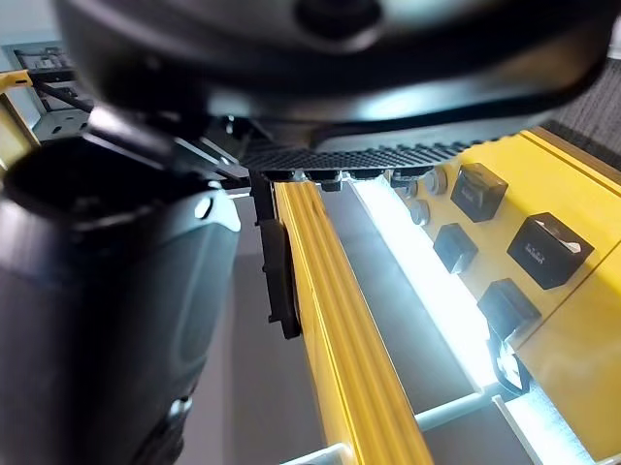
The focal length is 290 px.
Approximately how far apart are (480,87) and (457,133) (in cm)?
1.1

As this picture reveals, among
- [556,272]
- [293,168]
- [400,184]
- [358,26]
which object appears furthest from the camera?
[556,272]

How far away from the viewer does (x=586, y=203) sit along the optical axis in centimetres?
48.9

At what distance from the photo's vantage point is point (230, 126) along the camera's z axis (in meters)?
0.061

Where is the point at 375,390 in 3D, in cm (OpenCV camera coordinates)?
(4.8, 13.0, 24.8)

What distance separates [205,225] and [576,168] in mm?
649

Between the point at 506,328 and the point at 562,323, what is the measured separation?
112 mm

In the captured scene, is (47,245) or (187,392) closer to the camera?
(47,245)

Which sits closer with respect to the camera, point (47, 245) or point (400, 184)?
point (47, 245)

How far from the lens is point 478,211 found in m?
0.696

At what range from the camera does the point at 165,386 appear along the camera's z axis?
2.59 inches

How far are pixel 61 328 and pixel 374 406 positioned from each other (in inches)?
9.71

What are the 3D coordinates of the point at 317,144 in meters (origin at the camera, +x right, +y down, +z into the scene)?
(0.000, -0.021, 0.065)

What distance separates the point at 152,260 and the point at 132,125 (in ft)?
0.083

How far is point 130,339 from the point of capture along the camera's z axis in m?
0.053

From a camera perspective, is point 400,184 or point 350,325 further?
point 350,325

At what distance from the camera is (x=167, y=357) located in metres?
0.064

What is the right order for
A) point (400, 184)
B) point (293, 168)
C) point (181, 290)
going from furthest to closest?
point (400, 184) > point (293, 168) > point (181, 290)

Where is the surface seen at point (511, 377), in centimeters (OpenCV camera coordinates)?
(46.9, 34.0, 71.0)

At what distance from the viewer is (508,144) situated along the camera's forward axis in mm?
621

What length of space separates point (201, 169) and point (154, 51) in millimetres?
24

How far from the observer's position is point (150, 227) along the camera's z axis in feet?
0.166

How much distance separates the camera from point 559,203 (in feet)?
1.757
